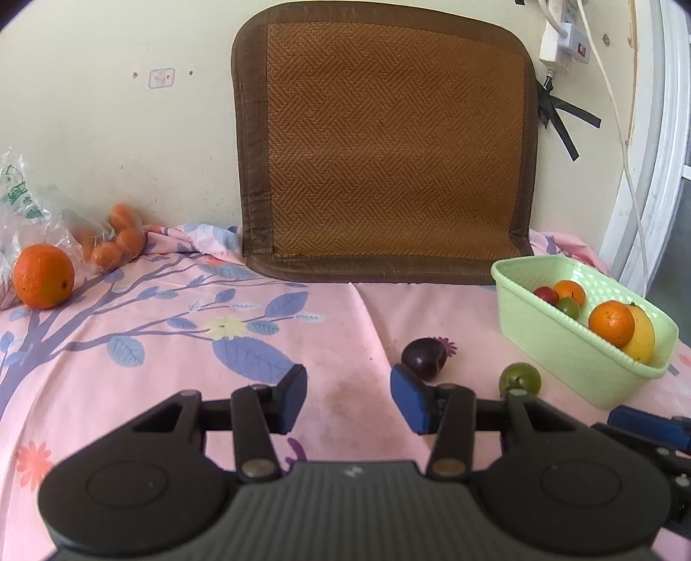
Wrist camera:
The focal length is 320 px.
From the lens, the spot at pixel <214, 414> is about 0.088 meters away.
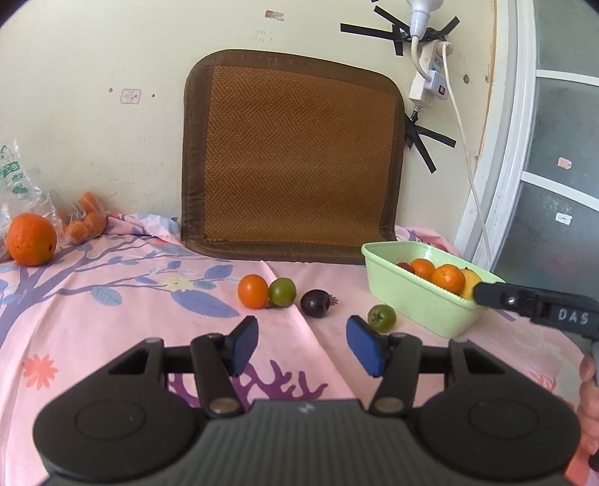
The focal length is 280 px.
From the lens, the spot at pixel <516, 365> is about 0.230 meters away.
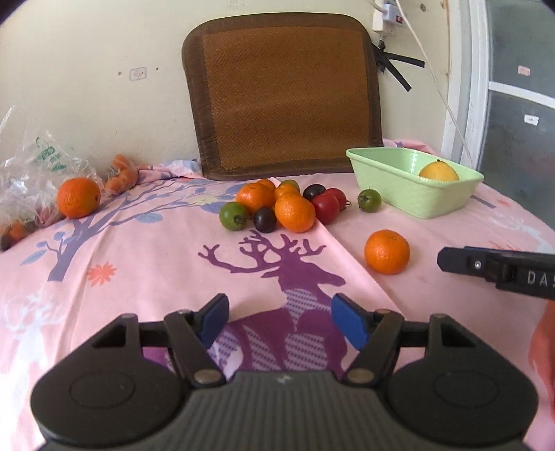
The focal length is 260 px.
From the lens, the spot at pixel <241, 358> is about 0.136 meters away.
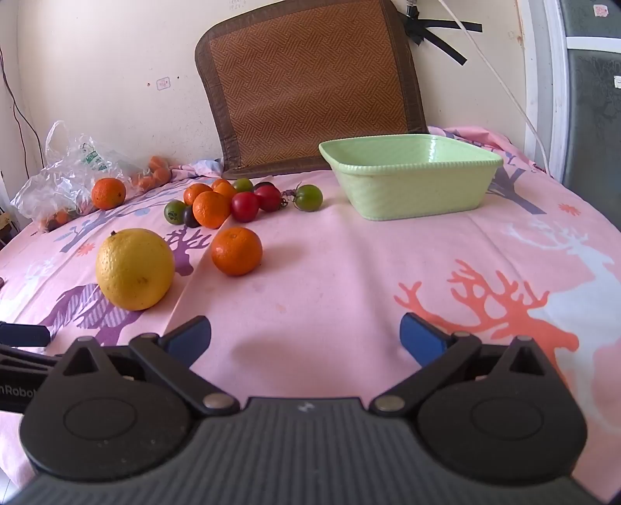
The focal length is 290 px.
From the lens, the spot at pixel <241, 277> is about 0.213 meters away.
